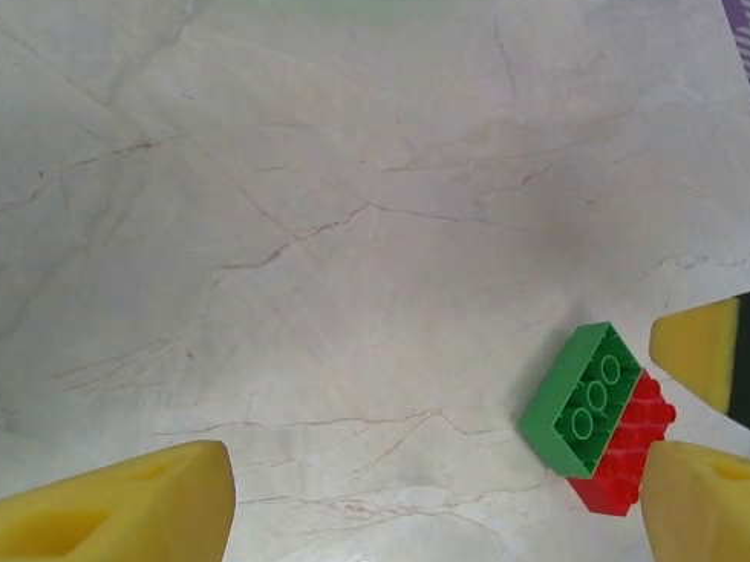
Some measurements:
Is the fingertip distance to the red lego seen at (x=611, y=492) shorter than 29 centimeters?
yes
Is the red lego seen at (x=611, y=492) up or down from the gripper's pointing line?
down
